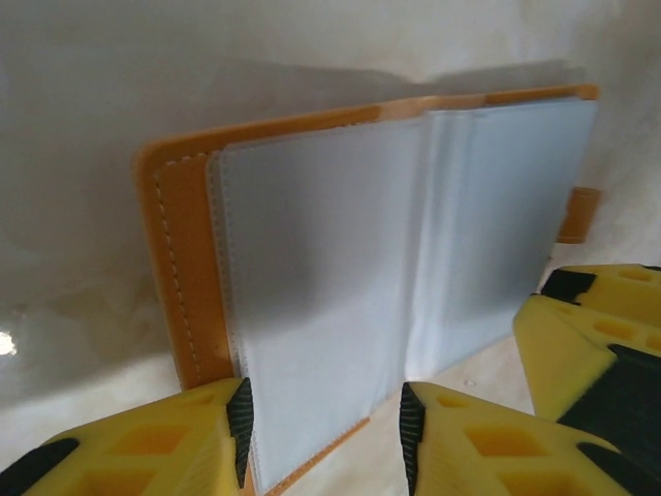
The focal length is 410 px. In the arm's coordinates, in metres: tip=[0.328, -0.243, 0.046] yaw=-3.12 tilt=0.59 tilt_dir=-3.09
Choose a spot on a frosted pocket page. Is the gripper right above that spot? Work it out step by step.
Frosted pocket page: pixel (320, 290)
Where the gripper would land: (291, 359)
Error right in the image ≈ 0.010 m
Error up in the image ≈ 0.017 m
Image right, in the arm's axes = (cos(yaw), sin(yaw)) = (cos(-3.12), sin(-3.12)) = (-1.000, -0.022)
Image up, in the arm's axes = (-sin(yaw), cos(yaw)) = (0.022, -1.000)
Move = error right × image right + error up × image up = 0.010 × (-1.000, -0.022) + 0.017 × (0.022, -1.000) = (-0.010, -0.017) m
New position = tip + move = (0.328, -0.243) + (-0.010, -0.017) = (0.318, -0.260) m
Length of the move = √((-0.010)² + (-0.017)²) = 0.01972 m
Lined up (within 0.02 m)? 0.01972 < 0.02, so yes
